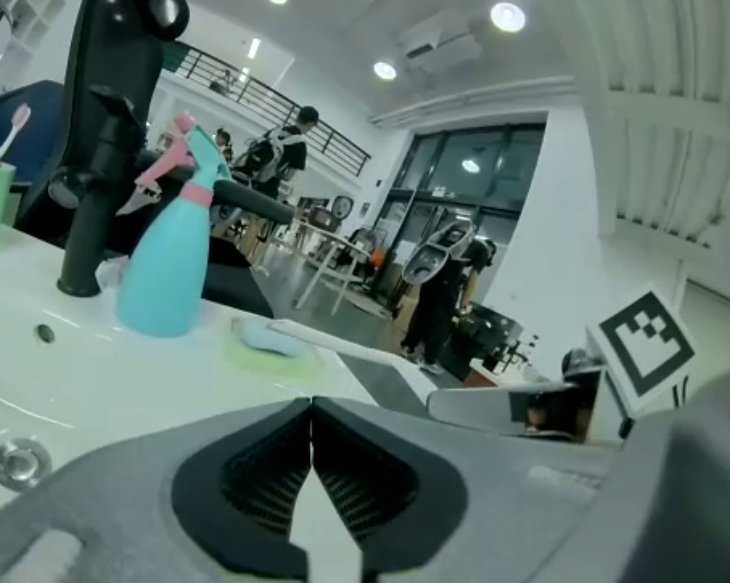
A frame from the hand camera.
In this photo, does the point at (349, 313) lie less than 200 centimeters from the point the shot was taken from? no
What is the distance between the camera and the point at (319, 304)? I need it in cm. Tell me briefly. It's about 267.7 centimeters away.
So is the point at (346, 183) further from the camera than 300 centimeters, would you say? yes
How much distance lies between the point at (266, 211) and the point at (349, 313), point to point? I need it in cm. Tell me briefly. 274.1 centimeters
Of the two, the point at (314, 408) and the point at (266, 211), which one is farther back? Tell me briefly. the point at (266, 211)
